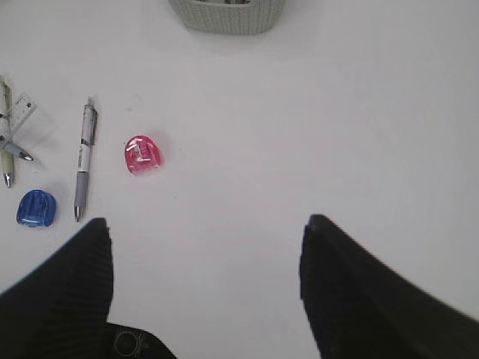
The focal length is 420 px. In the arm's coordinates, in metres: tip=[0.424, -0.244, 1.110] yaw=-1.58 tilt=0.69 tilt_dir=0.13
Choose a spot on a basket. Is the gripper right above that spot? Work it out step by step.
Basket: at (227, 16)
Going straight down, the gripper lands at: (233, 243)
Gap right in the picture ≈ 0.002 m
Gap up in the picture ≈ 0.248 m
Picture right, in the arm's axes = (cos(yaw), sin(yaw)) = (cos(-1.58), sin(-1.58)) = (-0.009, -1.000)
Picture up, in the arm's axes = (-sin(yaw), cos(yaw)) = (1.000, -0.009)
Move = gap right * picture right + gap up * picture up = 0.002 * (-0.009, -1.000) + 0.248 * (1.000, -0.009) = (0.248, -0.004) m
Goal = tip + move = (0.424, -0.244) + (0.248, -0.004) = (0.672, -0.248) m
Length of the move = sqrt(0.248^2 + (-0.004)^2) = 0.248 m
Lined up (within 0.02 m)? 0.248 >= 0.02, so no
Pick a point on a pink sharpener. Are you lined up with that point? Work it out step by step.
Pink sharpener: at (142, 156)
Going straight down, the gripper lands at: (233, 243)
Gap right in the picture ≈ -0.099 m
Gap up in the picture ≈ 0.096 m
Picture right, in the arm's axes = (cos(yaw), sin(yaw)) = (cos(-1.58), sin(-1.58)) = (-0.009, -1.000)
Picture up, in the arm's axes = (-sin(yaw), cos(yaw)) = (1.000, -0.009)
Move = gap right * picture right + gap up * picture up = -0.099 * (-0.009, -1.000) + 0.096 * (1.000, -0.009) = (0.097, 0.098) m
Goal = tip + move = (0.424, -0.244) + (0.097, 0.098) = (0.521, -0.146) m
Length of the move = sqrt(0.097^2 + 0.098^2) = 0.138 m
Lined up (within 0.02 m)? 0.138 >= 0.02, so no
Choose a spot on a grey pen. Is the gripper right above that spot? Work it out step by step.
Grey pen: at (84, 158)
Going straight down, the gripper lands at: (233, 243)
Gap right in the picture ≈ -0.168 m
Gap up in the picture ≈ 0.098 m
Picture right, in the arm's axes = (cos(yaw), sin(yaw)) = (cos(-1.58), sin(-1.58)) = (-0.009, -1.000)
Picture up, in the arm's axes = (-sin(yaw), cos(yaw)) = (1.000, -0.009)
Move = gap right * picture right + gap up * picture up = -0.168 * (-0.009, -1.000) + 0.098 * (1.000, -0.009) = (0.100, 0.167) m
Goal = tip + move = (0.424, -0.244) + (0.100, 0.167) = (0.524, -0.077) m
Length of the move = sqrt(0.100^2 + 0.167^2) = 0.195 m
Lined up (within 0.02 m)? 0.195 >= 0.02, so no
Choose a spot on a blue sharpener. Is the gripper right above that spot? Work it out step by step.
Blue sharpener: at (37, 209)
Going straight down, the gripper lands at: (233, 243)
Gap right in the picture ≈ -0.214 m
Gap up in the picture ≈ 0.040 m
Picture right, in the arm's axes = (cos(yaw), sin(yaw)) = (cos(-1.58), sin(-1.58)) = (-0.009, -1.000)
Picture up, in the arm's axes = (-sin(yaw), cos(yaw)) = (1.000, -0.009)
Move = gap right * picture right + gap up * picture up = -0.214 * (-0.009, -1.000) + 0.040 * (1.000, -0.009) = (0.042, 0.214) m
Goal = tip + move = (0.424, -0.244) + (0.042, 0.214) = (0.466, -0.030) m
Length of the move = sqrt(0.042^2 + 0.214^2) = 0.218 m
Lined up (within 0.02 m)? 0.218 >= 0.02, so no
